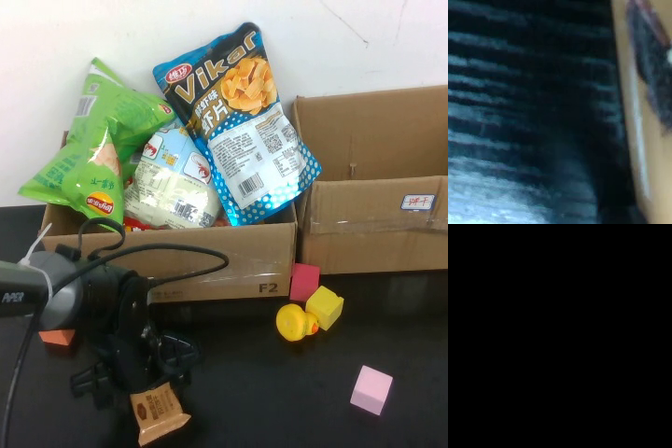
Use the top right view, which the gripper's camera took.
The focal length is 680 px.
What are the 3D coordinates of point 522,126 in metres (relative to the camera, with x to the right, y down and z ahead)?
(-0.006, 0.002, 0.108)

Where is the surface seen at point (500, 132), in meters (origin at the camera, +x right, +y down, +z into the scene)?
(-0.010, 0.003, 0.108)

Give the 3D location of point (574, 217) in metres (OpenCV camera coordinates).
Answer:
(0.002, 0.018, 0.115)

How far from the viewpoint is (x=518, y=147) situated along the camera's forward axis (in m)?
0.110

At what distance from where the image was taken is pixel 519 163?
11.1 cm

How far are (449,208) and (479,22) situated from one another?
0.104 ft

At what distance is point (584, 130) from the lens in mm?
110

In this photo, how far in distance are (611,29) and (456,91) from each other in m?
0.026

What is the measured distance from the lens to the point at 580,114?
10.9 centimetres

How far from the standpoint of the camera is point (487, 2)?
0.101 meters

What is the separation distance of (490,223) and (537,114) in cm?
2.1

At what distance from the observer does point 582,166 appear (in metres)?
0.112

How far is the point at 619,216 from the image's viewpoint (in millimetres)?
105

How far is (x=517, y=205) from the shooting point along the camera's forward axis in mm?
113

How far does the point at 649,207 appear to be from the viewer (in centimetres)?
10.2

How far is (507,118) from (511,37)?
0.013 metres

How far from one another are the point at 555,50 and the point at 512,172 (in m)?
0.022
